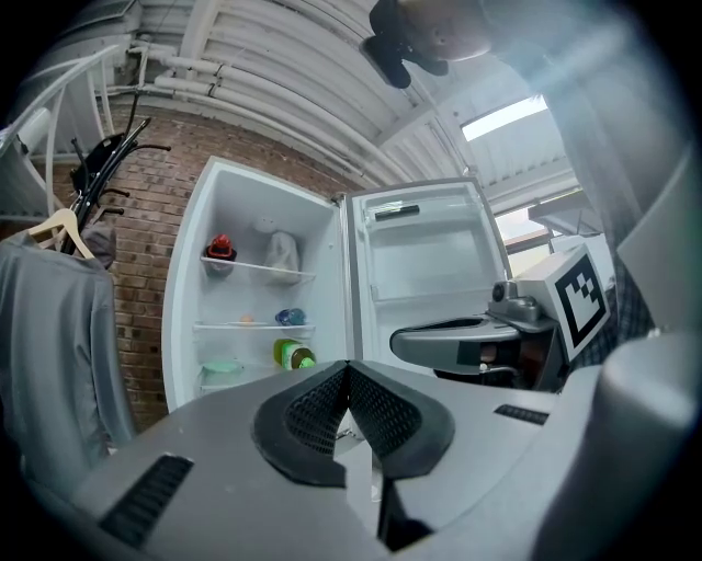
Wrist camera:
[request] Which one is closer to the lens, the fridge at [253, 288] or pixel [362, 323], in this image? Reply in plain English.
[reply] Of the fridge at [253, 288] and pixel [362, 323], the lower depth value goes to pixel [362, 323].
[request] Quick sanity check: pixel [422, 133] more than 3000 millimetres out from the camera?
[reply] no
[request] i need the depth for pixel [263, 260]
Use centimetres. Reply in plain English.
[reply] Along the camera's viewing axis, pixel [263, 260] is 77.8 centimetres out.
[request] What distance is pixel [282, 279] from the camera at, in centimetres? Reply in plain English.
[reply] The depth of pixel [282, 279] is 70.9 centimetres.
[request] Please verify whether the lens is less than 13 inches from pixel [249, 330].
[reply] no
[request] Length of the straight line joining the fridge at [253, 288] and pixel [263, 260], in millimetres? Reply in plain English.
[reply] Measured point to point, the fridge at [253, 288] and pixel [263, 260] are 153 millimetres apart.
